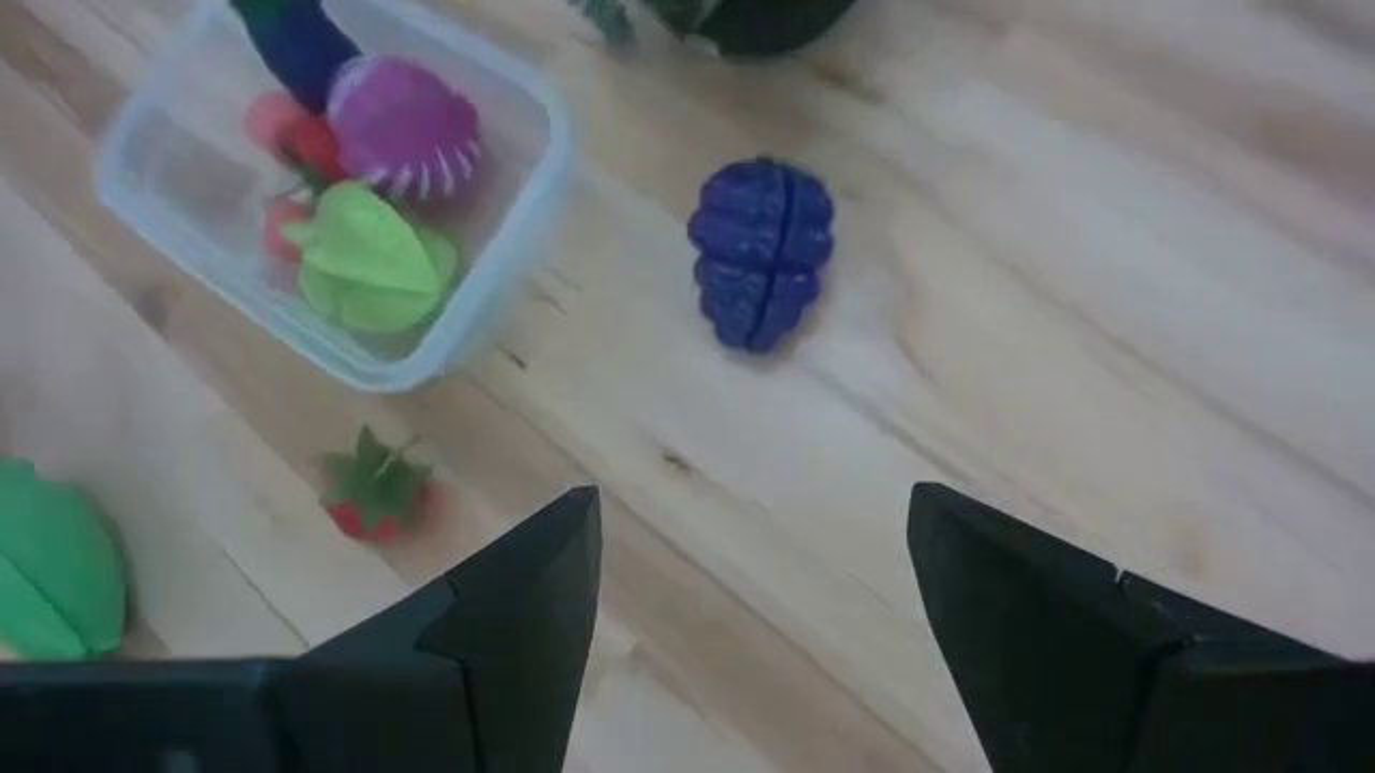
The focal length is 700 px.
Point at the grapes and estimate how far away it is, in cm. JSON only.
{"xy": [761, 250], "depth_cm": 21.8}
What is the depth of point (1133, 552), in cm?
22.3
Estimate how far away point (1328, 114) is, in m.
0.23
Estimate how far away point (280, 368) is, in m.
0.29
